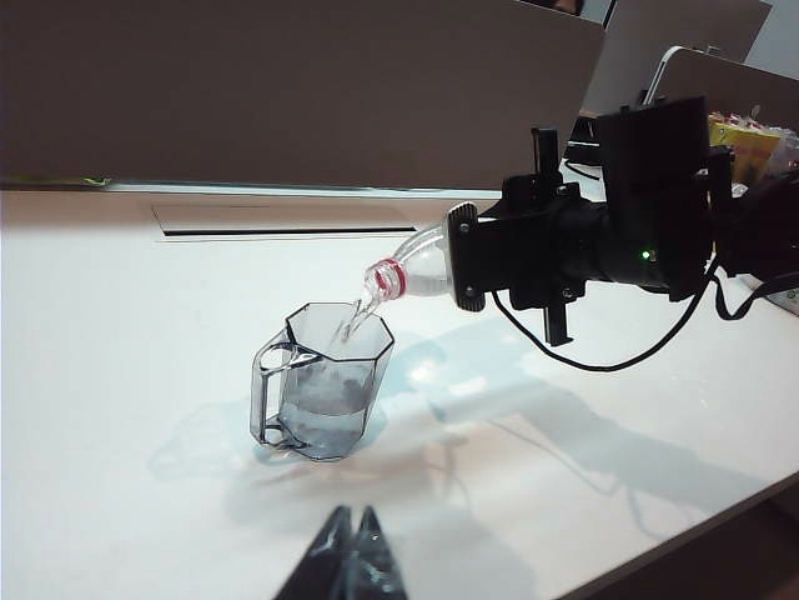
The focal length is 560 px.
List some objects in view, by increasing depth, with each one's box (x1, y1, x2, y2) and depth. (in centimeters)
1. clear plastic pitcher: [250, 302, 393, 460], 41.6 cm
2. yellow snack package: [709, 120, 780, 186], 120.9 cm

